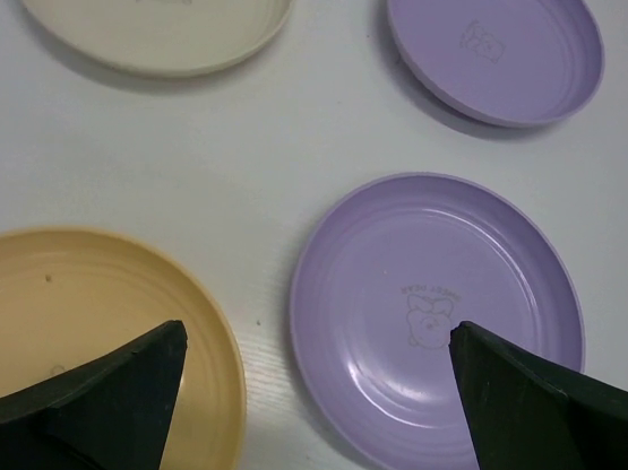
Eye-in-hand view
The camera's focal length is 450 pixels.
Input: Horizontally in the image, which side of the gripper is the lilac plate at pixel (419,254) on?
Output: Right
Input: Judging by the photo, is the round orange-yellow plastic plate at pixel (49,299) more to the left or more to the right than the lilac plate at pixel (419,254)?
Output: Left
Input: Which side of the image would the cream plate at pixel (144,32) move toward on its way to the round orange-yellow plastic plate at pixel (49,299), the left or the right?
Output: Left
Input: Would the gripper's fingertips stop short of the lilac plate at pixel (419,254) on a forward move of 8 cm? True or false?
Output: True
Input: In the image, to move the lilac plate at pixel (419,254) to the cream plate at pixel (144,32), is the direction down or up?
Output: Up
Input: If the gripper travels 12 cm the way it's pointing, do its fingertips pass the point level with the cream plate at pixel (144,32)? True or false?
Output: False
Input: Does the gripper undershoot the round orange-yellow plastic plate at pixel (49,299) with its fingertips when it advances 10 cm in its pointing direction? True or false?
Output: False
Input: Ignoring horizontal offset, is the round orange-yellow plastic plate at pixel (49,299) down or up from the cream plate at pixel (144,32) in the frame?
Output: Down
